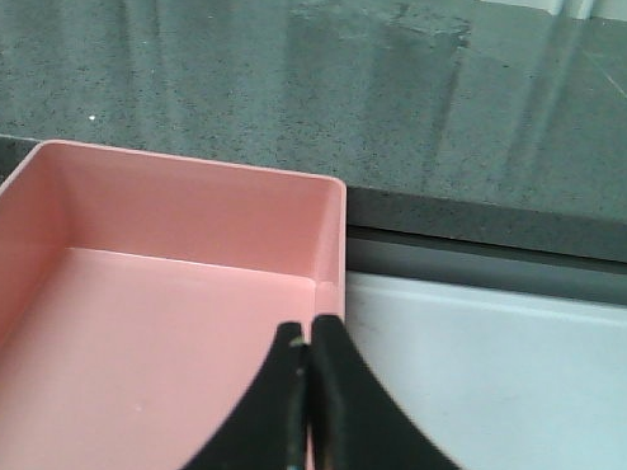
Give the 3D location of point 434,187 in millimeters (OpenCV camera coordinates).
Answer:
(100, -39, 515)

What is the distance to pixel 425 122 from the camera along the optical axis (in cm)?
61.2

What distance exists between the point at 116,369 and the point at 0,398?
71 millimetres

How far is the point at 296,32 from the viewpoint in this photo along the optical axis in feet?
2.547

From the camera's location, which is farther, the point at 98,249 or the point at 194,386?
the point at 98,249

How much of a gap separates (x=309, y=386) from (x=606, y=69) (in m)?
0.857

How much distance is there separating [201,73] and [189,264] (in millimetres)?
219

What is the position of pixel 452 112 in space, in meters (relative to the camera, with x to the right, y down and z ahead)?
(0.143, -0.126, 0.641)

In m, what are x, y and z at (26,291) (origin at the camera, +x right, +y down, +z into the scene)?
(-0.212, 0.041, 0.465)

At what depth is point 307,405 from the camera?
88 mm

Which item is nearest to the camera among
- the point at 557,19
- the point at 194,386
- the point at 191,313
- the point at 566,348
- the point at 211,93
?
the point at 194,386

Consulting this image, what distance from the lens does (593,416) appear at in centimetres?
46.9

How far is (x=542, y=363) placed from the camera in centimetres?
50.5

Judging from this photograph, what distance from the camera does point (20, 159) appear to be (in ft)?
1.629

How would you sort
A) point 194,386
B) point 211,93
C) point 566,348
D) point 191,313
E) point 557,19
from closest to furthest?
point 194,386 < point 191,313 < point 566,348 < point 211,93 < point 557,19

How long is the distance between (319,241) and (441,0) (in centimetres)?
64.6

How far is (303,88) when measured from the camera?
641 millimetres

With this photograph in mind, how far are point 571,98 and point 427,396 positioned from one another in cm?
43.1

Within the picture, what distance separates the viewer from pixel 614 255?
1.745 ft

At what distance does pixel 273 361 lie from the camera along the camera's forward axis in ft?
0.318

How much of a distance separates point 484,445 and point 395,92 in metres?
0.373

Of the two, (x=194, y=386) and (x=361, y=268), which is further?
(x=361, y=268)

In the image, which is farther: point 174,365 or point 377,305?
point 377,305
